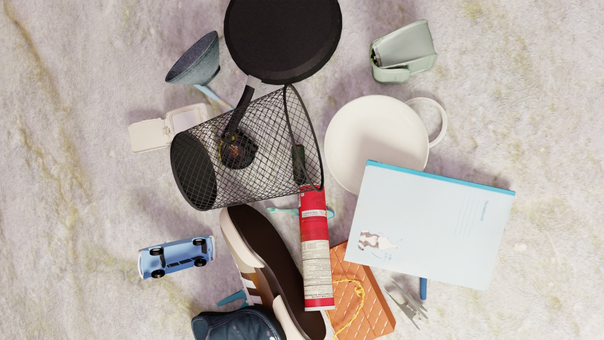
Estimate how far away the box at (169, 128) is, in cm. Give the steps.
Opposite edges: (130, 142), (213, 113)
Physical size across the view ≈ 17.8 cm
Size in pixels = sqrt((213 - 130)^2 + (142 - 113)^2) = 88 px
Focal length ≈ 430 px
Distance from the camera = focal length * physical size / size in pixels = 430 * 17.8 / 88 = 87.0 cm
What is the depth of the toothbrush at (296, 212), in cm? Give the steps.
Opposite edges: (266, 211), (334, 213)
Physical size across the view ≈ 12.9 cm
Size in pixels = sqrt((334 - 266)^2 + (213 - 211)^2) = 68 px
Distance from the camera = focal length * physical size / size in pixels = 430 * 12.9 / 68 = 81.6 cm
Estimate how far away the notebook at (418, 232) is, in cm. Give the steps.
Opposite edges: (354, 210), (500, 241)
Physical size across the view ≈ 25.3 cm
Size in pixels = sqrt((500 - 354)^2 + (241 - 210)^2) = 149 px
Distance from the camera = focal length * physical size / size in pixels = 430 * 25.3 / 149 = 73.0 cm
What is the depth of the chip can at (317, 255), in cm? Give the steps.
Opposite edges: (309, 186), (319, 310)
Physical size across the view ≈ 21.7 cm
Size in pixels = sqrt((319 - 309)^2 + (310 - 186)^2) = 124 px
Distance from the camera = focal length * physical size / size in pixels = 430 * 21.7 / 124 = 75.2 cm
